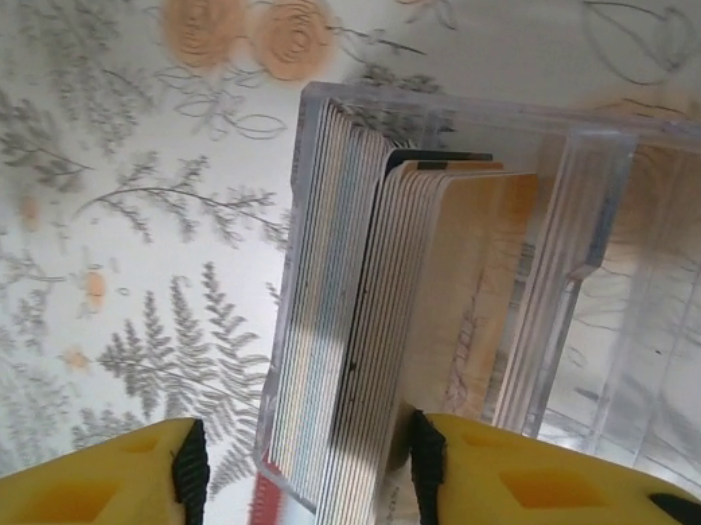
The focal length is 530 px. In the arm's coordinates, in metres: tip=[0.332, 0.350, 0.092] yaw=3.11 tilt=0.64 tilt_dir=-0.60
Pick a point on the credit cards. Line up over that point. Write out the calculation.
Credit cards: pixel (365, 292)
Where the gripper would land: (316, 433)
Gap right in the image ≈ 0.010 m
Gap up in the image ≈ 0.026 m
Image right, in the arm's axes = (cos(yaw), sin(yaw)) = (cos(3.11), sin(3.11)) = (-1.000, 0.032)
Image up, in the arm's axes = (-sin(yaw), cos(yaw)) = (-0.032, -1.000)
Move = gap right * image right + gap up * image up = 0.010 * (-1.000, 0.032) + 0.026 * (-0.032, -1.000) = (-0.011, -0.026) m
New position = tip + move = (0.332, 0.350) + (-0.011, -0.026) = (0.321, 0.324) m
Distance to move = sqrt((-0.011)^2 + (-0.026)^2) = 0.028 m
Lined up to begin with (within 0.02 m)? 0.028 >= 0.02, so no
